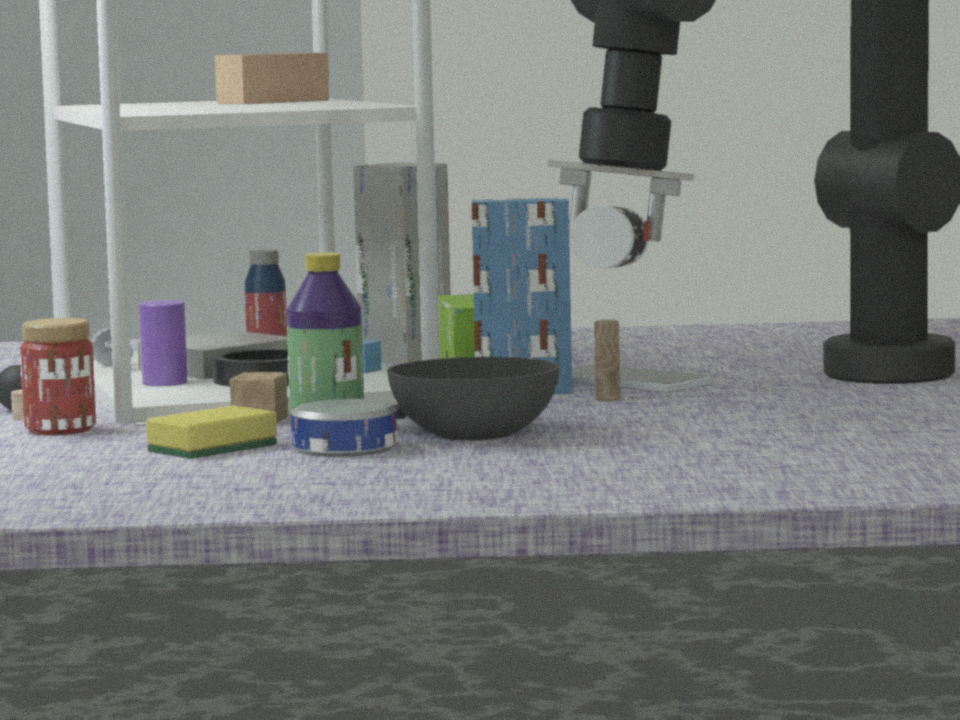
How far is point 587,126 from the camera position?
213.5 cm

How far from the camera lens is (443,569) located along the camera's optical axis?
4.419 metres

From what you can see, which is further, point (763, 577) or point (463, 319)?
point (763, 577)

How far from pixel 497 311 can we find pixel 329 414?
0.348 meters

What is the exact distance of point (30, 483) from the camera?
192.1cm

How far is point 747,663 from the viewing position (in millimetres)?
3724

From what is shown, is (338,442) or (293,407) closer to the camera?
(338,442)

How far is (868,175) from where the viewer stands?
2325 mm

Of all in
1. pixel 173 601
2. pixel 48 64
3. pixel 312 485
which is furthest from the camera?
pixel 173 601

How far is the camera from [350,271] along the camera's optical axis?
309.77 inches

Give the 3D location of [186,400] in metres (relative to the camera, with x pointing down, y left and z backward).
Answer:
(0.036, 0.262, -2.251)

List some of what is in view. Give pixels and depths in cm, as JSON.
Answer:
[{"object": "jar", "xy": [57, 376], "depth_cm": 213.7}]

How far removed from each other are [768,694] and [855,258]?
131.5 cm

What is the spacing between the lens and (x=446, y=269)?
8.462 feet

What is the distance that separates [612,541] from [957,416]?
1.648ft

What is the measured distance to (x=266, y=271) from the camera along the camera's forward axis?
2.563m

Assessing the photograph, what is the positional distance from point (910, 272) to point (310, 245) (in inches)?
213.94

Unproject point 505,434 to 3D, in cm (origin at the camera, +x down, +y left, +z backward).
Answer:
(6.1, -2.1, -207.3)
